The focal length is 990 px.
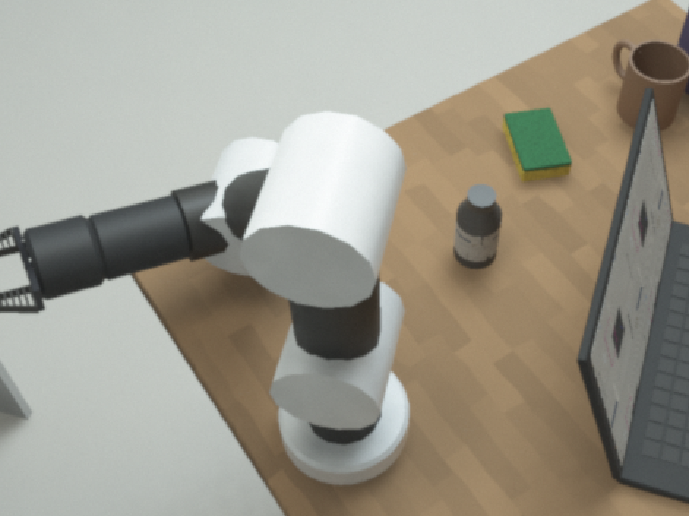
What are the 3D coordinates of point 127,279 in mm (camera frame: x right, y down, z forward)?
(-381, 38, 1809)

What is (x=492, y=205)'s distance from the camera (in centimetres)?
99.4

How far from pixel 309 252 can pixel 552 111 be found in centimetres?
61.0

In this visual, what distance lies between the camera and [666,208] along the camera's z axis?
1.03 metres

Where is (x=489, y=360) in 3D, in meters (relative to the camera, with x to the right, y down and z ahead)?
(0.147, 0.104, 0.999)

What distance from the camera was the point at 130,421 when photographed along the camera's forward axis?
1.65 m

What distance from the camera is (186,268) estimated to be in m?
1.08

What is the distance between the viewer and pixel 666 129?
3.855ft

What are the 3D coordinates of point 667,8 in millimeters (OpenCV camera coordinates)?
(442, -344, 1305)

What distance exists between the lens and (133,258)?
0.93 m

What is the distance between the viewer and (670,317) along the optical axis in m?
1.00

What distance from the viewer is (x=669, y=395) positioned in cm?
95.4

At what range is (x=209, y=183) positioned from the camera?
3.150 feet
